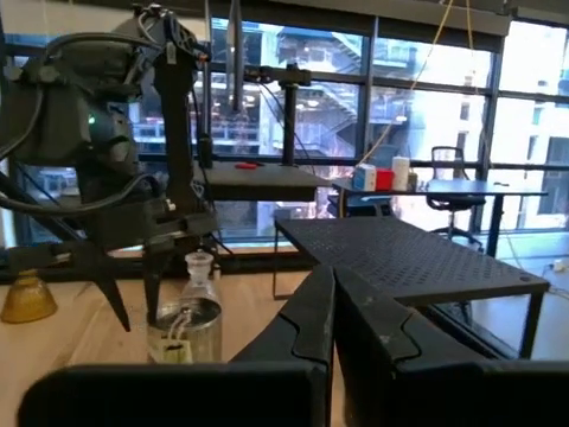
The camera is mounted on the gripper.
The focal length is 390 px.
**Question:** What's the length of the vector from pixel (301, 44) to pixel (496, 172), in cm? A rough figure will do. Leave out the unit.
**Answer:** 242

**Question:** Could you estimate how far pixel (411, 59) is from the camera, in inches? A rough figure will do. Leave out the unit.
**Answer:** 144

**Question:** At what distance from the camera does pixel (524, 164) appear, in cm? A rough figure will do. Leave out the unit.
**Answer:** 403

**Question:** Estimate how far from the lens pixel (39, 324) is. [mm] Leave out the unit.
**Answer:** 543

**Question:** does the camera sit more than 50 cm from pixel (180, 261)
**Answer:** yes

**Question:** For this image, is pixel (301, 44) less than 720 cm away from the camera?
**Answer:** yes

